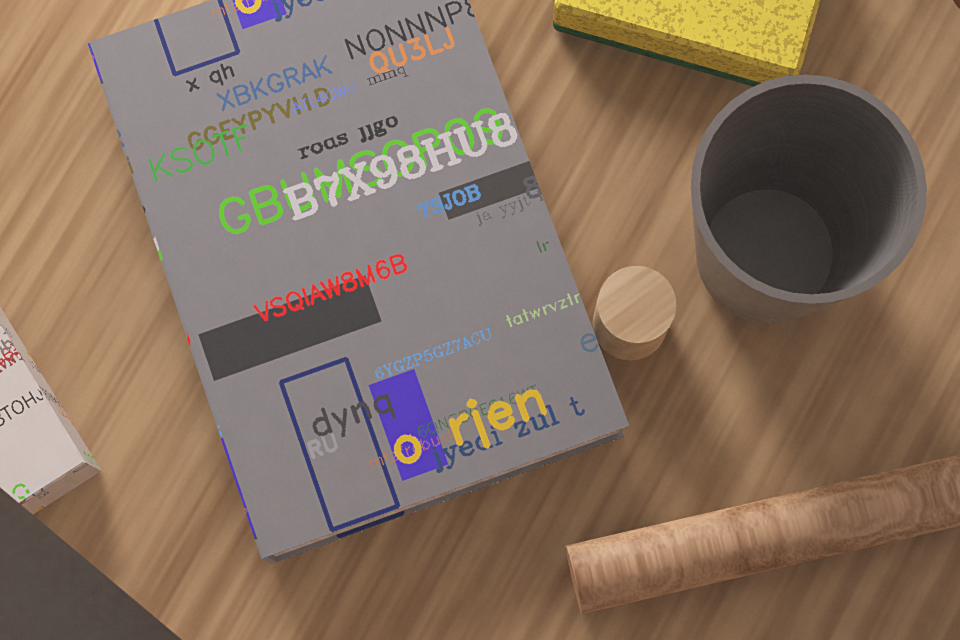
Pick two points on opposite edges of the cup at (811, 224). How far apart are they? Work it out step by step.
Actual size ≈ 7.8 cm
Edge pixels: (800, 75), (818, 309)
Apparent size = √((818 − 800)² + (309 − 75)²) = 235 px
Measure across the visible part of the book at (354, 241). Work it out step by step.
Actual size ≈ 13.7 cm
Edge pixels: (176, 304), (535, 179)
Apparent size = √((535 − 176)² + (304 − 179)²) = 380 px
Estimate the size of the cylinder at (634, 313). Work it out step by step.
Actual size ≈ 2.7 cm
Edge pixels: (599, 296), (667, 330)
Apparent size = √((667 − 599)² + (330 − 296)²) = 76 px
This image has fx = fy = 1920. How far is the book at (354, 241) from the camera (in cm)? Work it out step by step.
Distance from the camera = focal length × actual size / apparent size = 1920 × 13.7 / 380 = 69.2 cm
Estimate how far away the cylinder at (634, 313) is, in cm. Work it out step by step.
Distance from the camera = focal length × actual size / apparent size = 1920 × 2.7 / 76 = 68.2 cm
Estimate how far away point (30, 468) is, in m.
0.683
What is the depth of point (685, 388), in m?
0.715
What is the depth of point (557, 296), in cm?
69.0
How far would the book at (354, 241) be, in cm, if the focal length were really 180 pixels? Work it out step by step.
Distance from the camera = focal length × actual size / apparent size = 180 × 13.7 / 380 = 6.5 cm
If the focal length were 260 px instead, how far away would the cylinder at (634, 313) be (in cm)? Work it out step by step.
Distance from the camera = focal length × actual size / apparent size = 260 × 2.7 / 76 = 9.2 cm
